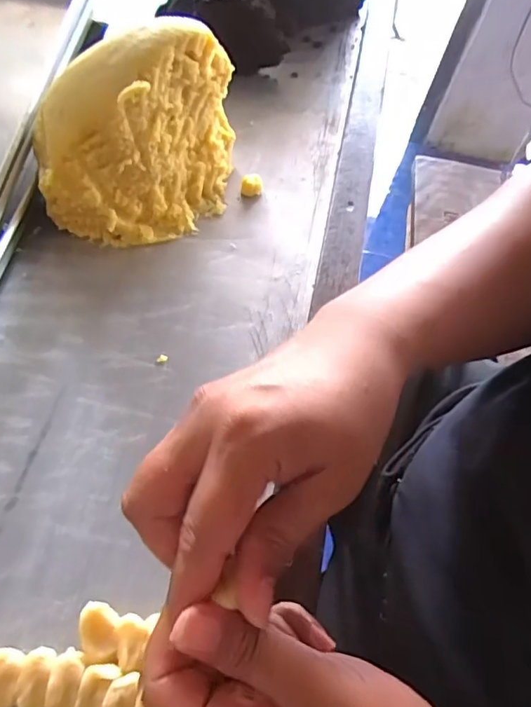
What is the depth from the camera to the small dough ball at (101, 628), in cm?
26.8
